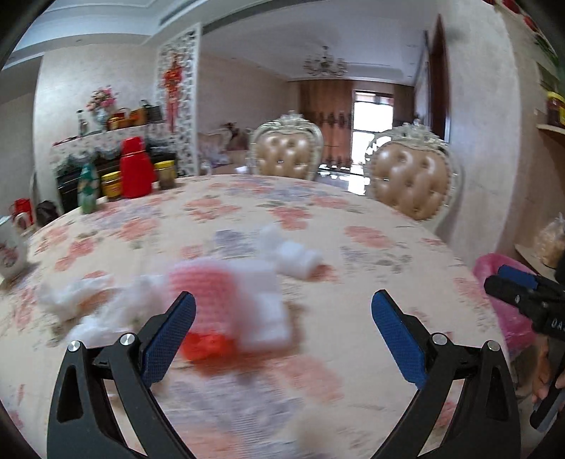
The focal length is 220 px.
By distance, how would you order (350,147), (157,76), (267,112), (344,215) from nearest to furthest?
(344,215) → (157,76) → (267,112) → (350,147)

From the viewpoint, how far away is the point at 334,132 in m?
5.149

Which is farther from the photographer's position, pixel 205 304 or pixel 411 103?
pixel 411 103

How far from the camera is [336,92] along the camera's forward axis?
4693mm

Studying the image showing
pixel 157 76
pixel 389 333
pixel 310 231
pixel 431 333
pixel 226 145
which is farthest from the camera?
pixel 226 145

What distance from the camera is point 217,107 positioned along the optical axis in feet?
10.929

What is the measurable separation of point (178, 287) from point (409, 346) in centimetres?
17.4

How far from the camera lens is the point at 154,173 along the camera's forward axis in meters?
0.756

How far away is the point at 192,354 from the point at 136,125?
2814 millimetres

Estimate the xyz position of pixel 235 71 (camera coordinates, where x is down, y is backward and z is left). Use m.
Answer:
(-3.086, -3.375, 0.926)

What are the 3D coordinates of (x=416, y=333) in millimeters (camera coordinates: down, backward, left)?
(41, -67, -53)

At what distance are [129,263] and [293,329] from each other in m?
0.313

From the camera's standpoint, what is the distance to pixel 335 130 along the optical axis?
16.761 ft

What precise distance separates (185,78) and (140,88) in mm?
797

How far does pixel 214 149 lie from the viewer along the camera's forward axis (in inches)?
128.17

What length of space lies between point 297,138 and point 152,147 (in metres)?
1.950

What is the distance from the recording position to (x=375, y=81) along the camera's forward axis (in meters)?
3.955

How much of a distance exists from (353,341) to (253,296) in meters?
0.121

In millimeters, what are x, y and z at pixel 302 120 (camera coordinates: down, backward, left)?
(-716, -1309, -129)

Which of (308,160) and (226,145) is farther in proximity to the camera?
(226,145)

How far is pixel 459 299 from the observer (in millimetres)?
245

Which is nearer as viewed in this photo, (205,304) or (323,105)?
(205,304)

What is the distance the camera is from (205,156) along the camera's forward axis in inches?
119.57
